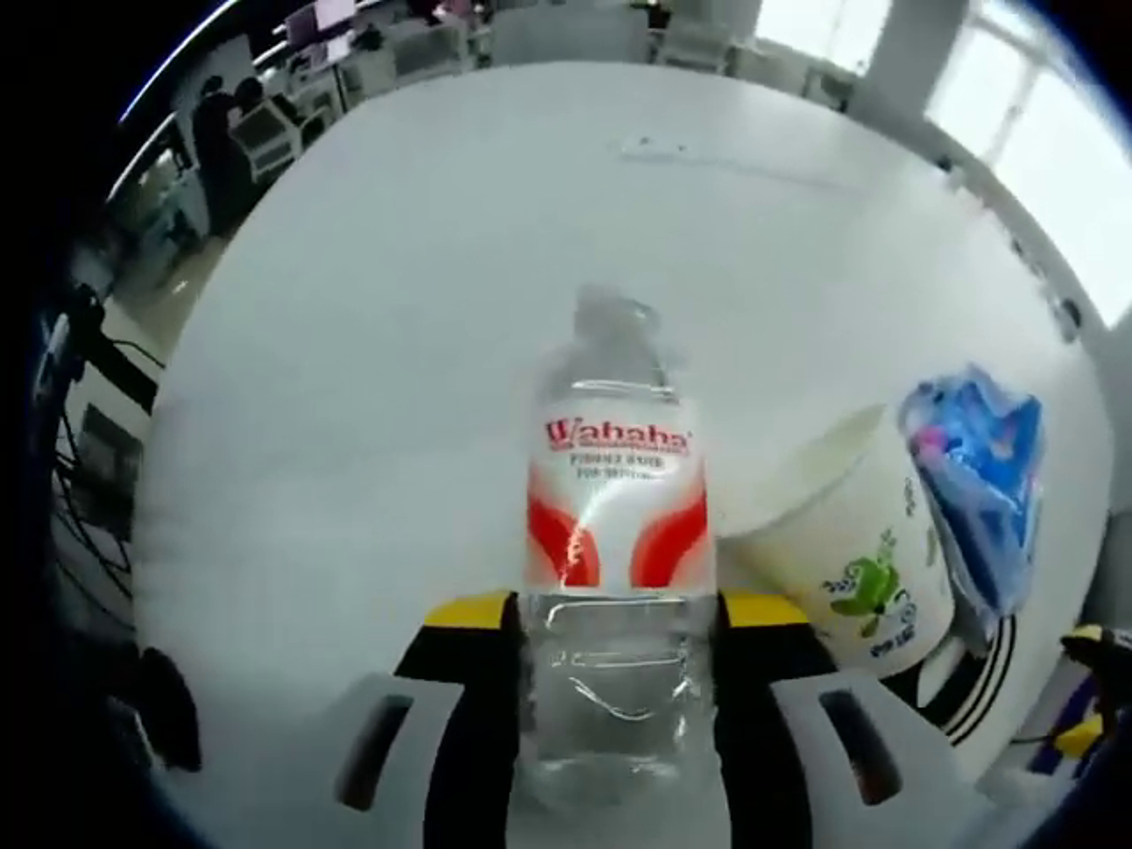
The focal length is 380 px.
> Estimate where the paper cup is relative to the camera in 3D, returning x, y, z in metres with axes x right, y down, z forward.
(0.065, 0.028, 0.084)
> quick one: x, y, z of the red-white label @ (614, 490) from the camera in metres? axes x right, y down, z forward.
(0.003, 0.014, 0.091)
